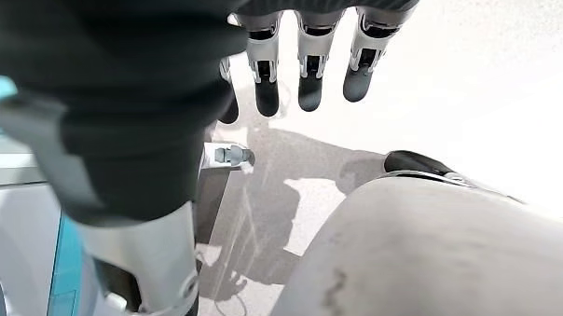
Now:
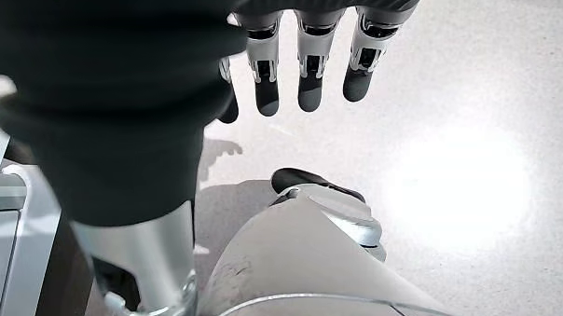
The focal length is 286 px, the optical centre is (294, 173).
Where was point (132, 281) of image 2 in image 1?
on the gripper
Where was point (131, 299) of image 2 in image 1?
on the gripper
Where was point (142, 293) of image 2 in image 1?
on the gripper
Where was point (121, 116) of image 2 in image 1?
on the gripper
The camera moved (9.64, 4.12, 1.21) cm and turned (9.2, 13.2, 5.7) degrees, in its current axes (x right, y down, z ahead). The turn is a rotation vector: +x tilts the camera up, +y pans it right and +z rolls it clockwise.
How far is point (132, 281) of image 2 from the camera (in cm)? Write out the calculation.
Match in image 1: it moves with the camera, so can't triangulate
Depth ≈ 6.6 cm
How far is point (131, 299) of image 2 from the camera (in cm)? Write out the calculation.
Match in image 1: it moves with the camera, so can't triangulate
Depth ≈ 7.0 cm
